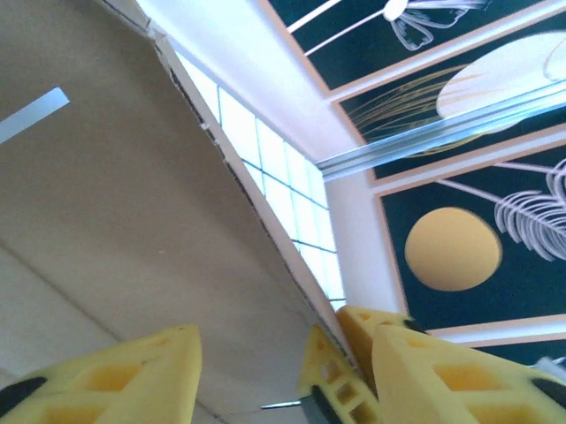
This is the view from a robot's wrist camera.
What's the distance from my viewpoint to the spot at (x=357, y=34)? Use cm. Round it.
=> About 49 cm.
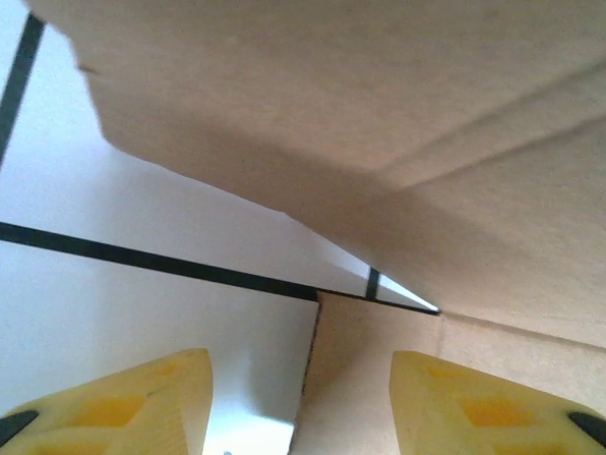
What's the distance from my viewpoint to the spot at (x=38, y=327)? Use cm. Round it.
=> About 9 cm.
